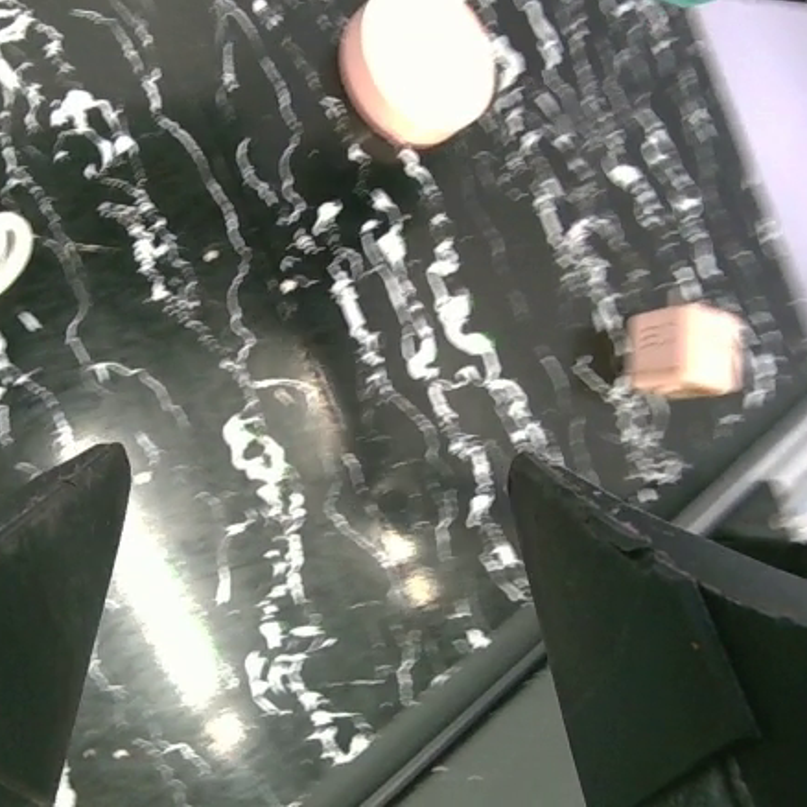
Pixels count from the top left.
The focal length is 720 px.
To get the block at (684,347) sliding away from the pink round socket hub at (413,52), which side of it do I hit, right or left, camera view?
left
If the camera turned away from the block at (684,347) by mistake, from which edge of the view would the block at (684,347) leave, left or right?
right
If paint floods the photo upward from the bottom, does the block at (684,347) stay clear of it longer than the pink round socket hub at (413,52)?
no
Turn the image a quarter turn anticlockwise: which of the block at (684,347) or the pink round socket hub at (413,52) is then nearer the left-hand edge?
the pink round socket hub
